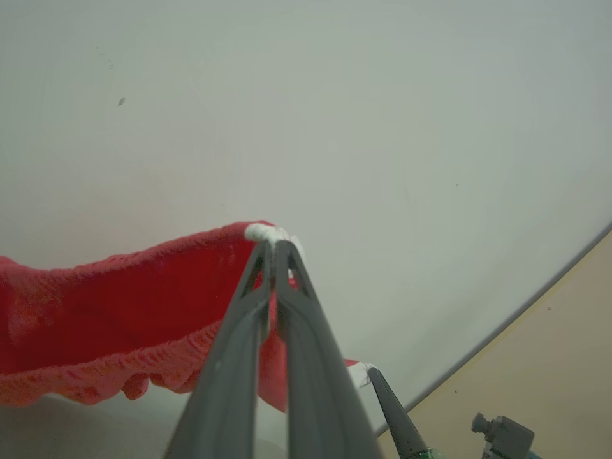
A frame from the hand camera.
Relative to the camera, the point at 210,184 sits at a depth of 38.7 cm.
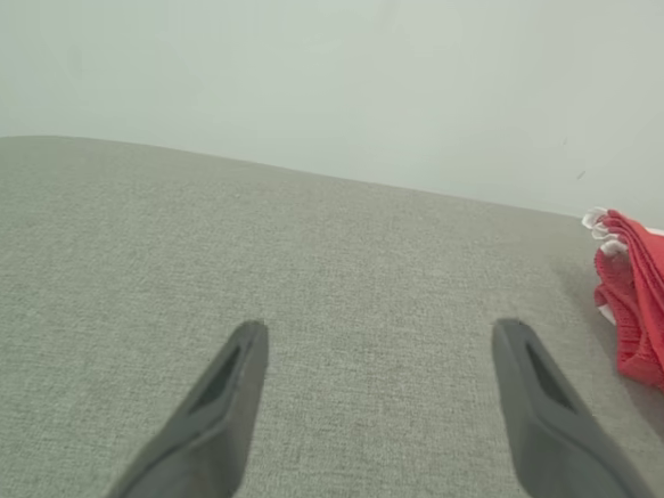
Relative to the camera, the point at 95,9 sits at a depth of 62.7 cm.
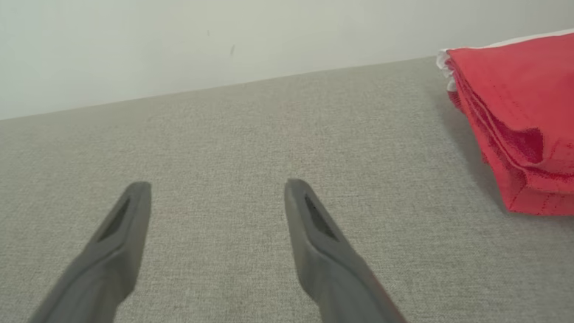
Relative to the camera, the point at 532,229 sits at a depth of 21.6 cm.
